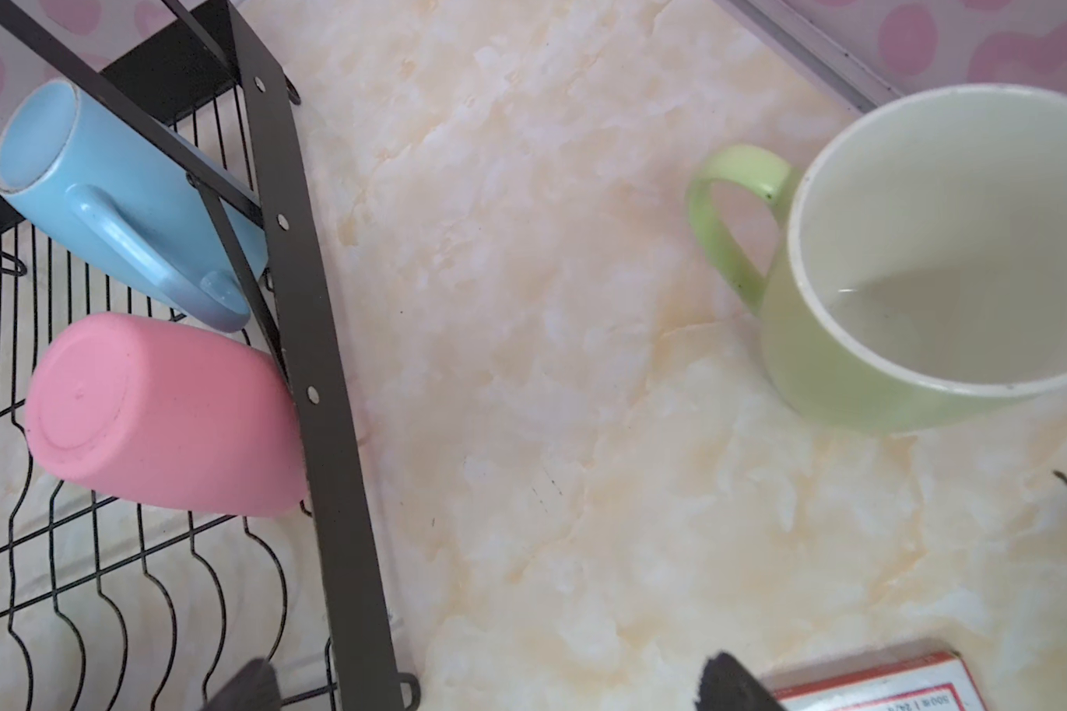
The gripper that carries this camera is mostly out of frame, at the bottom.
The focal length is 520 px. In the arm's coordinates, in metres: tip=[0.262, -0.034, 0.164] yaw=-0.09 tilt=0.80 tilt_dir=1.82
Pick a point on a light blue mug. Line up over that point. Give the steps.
Light blue mug: at (127, 195)
Spot straight below the gripper: (596, 607)
Offset right in the picture ≈ -0.187 m
Offset up in the picture ≈ 0.166 m
Picture right, in the arm's axes = (cos(yaw), sin(yaw)) = (cos(-0.09), sin(-0.09)) = (0.996, -0.090)
Picture up, in the arm's axes = (-sin(yaw), cos(yaw)) = (0.090, 0.996)
Move = offset right × picture right + offset up × picture up = -0.187 × (0.996, -0.090) + 0.166 × (0.090, 0.996) = (-0.171, 0.182) m
New position = tip + move = (0.262, -0.034) + (-0.171, 0.182) = (0.091, 0.148) m
Distance to move = √((-0.171)² + 0.182²) = 0.250 m
Lined up already (within 0.02 m)? 0.250 ≥ 0.02, so no
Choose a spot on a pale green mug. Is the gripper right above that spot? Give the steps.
Pale green mug: at (874, 382)
Spot straight below the gripper: (596, 607)
Offset right in the picture ≈ 0.089 m
Offset up in the picture ≈ 0.064 m
Picture right, in the arm's axes = (cos(yaw), sin(yaw)) = (cos(-0.09), sin(-0.09)) = (0.996, -0.090)
Picture up, in the arm's axes = (-sin(yaw), cos(yaw)) = (0.090, 0.996)
Move = offset right × picture right + offset up × picture up = 0.089 × (0.996, -0.090) + 0.064 × (0.090, 0.996) = (0.094, 0.056) m
New position = tip + move = (0.262, -0.034) + (0.094, 0.056) = (0.356, 0.022) m
Distance to move = √(0.094² + 0.056²) = 0.109 m
Lined up (within 0.02 m)? 0.109 ≥ 0.02, so no
